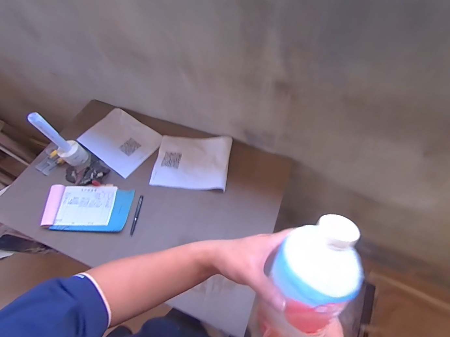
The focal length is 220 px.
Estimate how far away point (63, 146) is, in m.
0.669
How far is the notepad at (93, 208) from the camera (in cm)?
70.0
